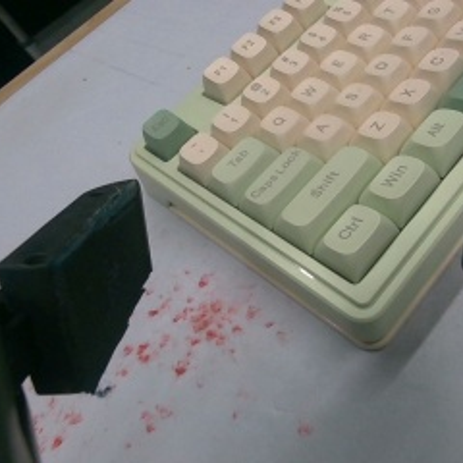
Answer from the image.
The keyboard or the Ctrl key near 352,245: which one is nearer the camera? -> Ctrl key
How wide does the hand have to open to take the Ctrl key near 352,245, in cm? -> 2.2
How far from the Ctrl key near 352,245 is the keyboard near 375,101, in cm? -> 6.5
